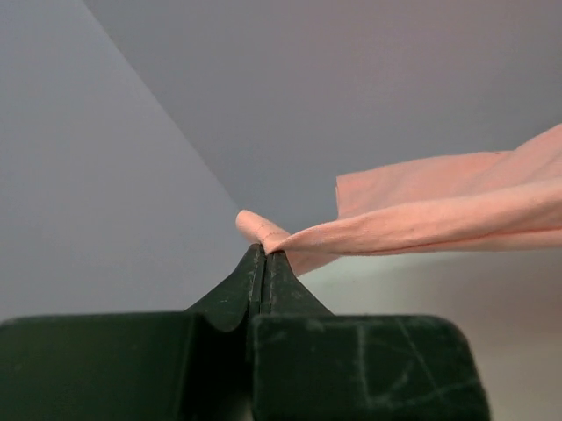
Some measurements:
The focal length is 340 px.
Q1. Please report the distance between the lens and the spot at pixel [401, 15].
A1. about 52.5cm

Q2. In this photo, does the spot at pixel [97, 45] lie less than 80cm from the point the shot was taken from? Write 1 for yes and 0 for no.
A2. 1

Q3. Less than 27cm from the camera: is that where the spot at pixel [98, 233] is? Write 1 for yes and 0 for no.
A3. 0

Q4. What's nearer the camera in this picture, the spot at pixel [25, 329] or the spot at pixel [52, 196]?
A4. the spot at pixel [25, 329]

Q5. Between the spot at pixel [32, 249] and the spot at pixel [98, 155], what's closest to the camera?
A5. the spot at pixel [32, 249]

